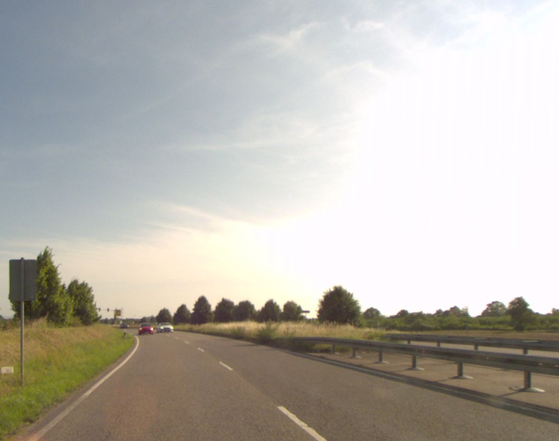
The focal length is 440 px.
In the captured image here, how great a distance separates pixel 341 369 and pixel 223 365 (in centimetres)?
421

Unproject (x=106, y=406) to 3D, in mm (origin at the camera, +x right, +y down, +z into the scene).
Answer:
(-3382, 3592, 7833)

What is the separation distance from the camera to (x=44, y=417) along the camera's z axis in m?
6.54

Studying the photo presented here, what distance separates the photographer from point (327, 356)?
18.6 m

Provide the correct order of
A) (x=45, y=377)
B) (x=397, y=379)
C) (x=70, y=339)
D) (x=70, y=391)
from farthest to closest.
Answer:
(x=70, y=339) > (x=397, y=379) > (x=45, y=377) > (x=70, y=391)

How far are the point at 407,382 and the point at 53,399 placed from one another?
840 cm

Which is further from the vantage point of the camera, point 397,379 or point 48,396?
point 397,379

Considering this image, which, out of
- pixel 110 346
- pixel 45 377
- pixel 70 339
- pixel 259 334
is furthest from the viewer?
pixel 259 334

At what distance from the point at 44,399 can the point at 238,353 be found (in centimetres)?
1402

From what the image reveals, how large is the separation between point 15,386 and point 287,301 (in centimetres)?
7336

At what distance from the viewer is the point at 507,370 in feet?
30.8

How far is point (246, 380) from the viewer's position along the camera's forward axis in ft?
37.4

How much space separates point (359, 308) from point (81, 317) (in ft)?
124

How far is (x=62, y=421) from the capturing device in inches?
256

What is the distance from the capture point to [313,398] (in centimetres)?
898

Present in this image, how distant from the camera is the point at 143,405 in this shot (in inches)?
312

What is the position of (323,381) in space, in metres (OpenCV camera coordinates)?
(1.13, 4.10, 11.37)

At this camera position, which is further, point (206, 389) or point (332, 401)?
point (206, 389)

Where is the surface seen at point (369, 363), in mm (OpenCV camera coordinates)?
(3090, 4998, 15893)

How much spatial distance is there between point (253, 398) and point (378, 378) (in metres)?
4.43

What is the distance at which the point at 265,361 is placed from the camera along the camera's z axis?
55.7ft

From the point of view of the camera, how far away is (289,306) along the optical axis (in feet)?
260

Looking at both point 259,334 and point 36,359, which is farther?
point 259,334
